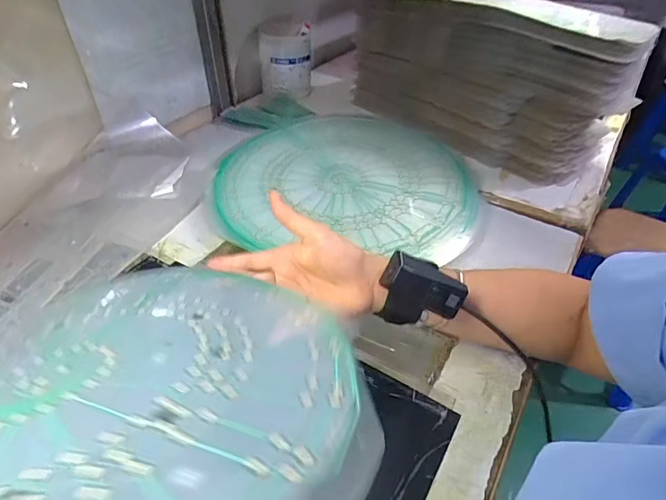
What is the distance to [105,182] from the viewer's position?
0.618m

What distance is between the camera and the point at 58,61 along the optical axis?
1.829 feet

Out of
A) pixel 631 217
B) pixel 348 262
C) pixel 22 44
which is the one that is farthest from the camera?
pixel 631 217

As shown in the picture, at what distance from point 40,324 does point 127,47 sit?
46.6 centimetres

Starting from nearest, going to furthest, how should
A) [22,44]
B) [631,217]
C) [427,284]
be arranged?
1. [427,284]
2. [22,44]
3. [631,217]

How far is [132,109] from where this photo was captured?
0.669 metres

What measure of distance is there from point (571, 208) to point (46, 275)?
26.02 inches

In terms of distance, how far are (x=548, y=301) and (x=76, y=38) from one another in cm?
64.4

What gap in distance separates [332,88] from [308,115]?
178mm

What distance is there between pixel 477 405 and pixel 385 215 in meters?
0.265

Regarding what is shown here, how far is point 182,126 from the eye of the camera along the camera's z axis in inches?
28.98

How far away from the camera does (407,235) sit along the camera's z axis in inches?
21.04

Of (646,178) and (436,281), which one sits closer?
(436,281)

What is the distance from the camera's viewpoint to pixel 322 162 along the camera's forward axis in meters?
0.659

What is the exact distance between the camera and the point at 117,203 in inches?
23.87

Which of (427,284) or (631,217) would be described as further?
(631,217)

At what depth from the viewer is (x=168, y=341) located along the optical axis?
27.1 centimetres

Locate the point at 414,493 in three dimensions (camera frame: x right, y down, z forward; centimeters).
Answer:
(6.2, 18.5, 33.1)

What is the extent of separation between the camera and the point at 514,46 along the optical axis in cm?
58.2

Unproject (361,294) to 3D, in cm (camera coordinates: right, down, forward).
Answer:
(2.5, 3.9, 38.2)

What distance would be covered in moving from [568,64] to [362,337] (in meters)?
0.431

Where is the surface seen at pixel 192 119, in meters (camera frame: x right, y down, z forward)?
(-0.242, -0.224, 0.750)
